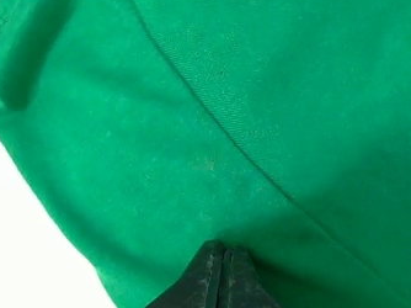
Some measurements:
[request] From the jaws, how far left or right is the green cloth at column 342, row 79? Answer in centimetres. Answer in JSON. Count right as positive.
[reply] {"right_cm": 3.2}
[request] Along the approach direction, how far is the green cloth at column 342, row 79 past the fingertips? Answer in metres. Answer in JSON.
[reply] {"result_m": 0.025}
